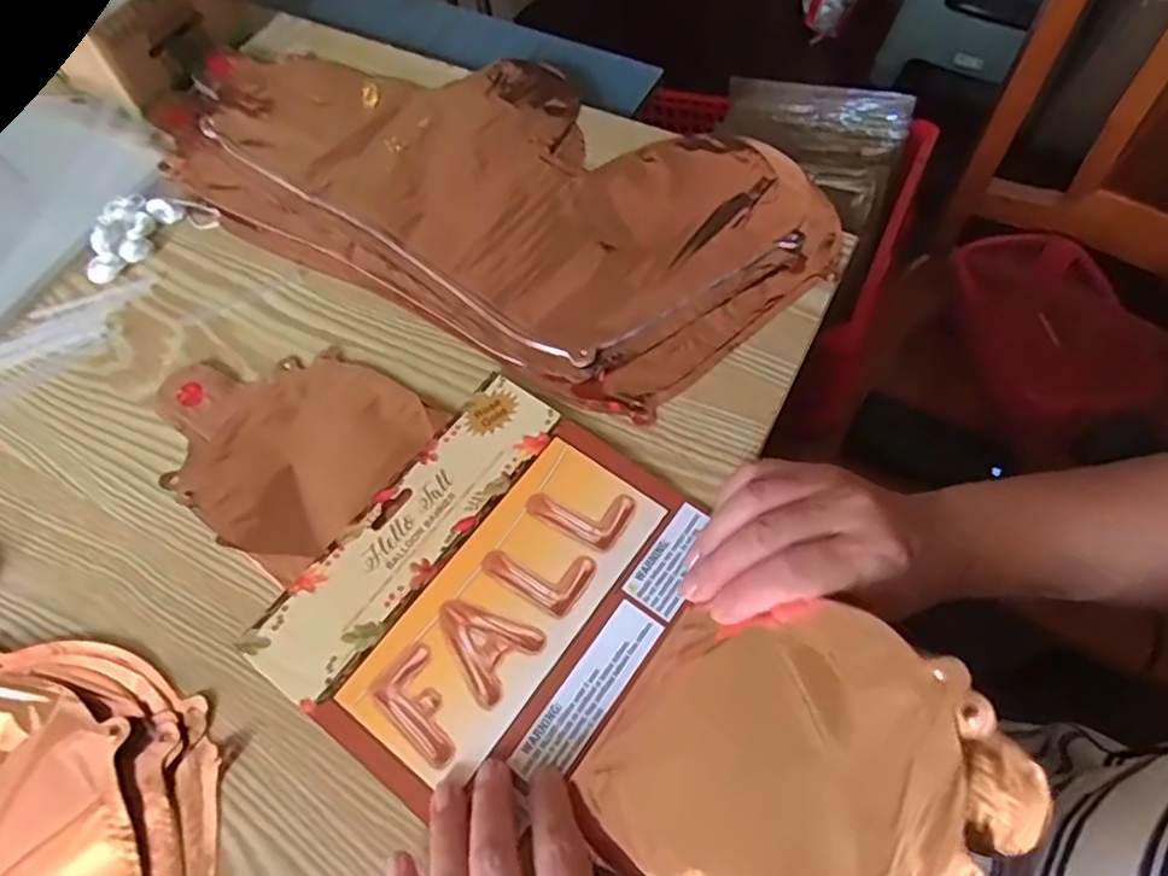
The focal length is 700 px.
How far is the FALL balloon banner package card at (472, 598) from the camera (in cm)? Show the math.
Endpoints: (631, 460), (355, 760)
Real span: about 20.2 cm
Apparent span = sqrt((631 - 355)^2 + (760 - 460)^2) = 408 px
Distance = focal length * real span / apparent span = 700 * 20.2 / 408 = 34.7 cm
